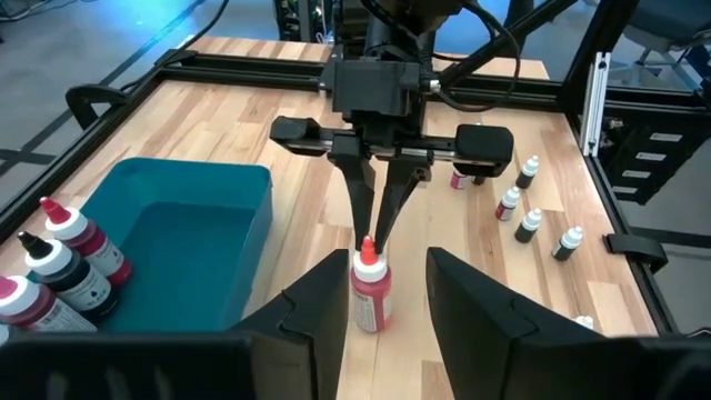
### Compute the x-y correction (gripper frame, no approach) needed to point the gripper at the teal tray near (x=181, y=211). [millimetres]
Left by 234 millimetres / down by 110 millimetres.

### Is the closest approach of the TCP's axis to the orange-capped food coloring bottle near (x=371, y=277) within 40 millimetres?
No.

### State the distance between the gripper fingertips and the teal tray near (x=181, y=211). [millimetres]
About 416 millimetres.

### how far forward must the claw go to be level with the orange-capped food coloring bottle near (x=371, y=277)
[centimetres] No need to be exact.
About 15 centimetres.

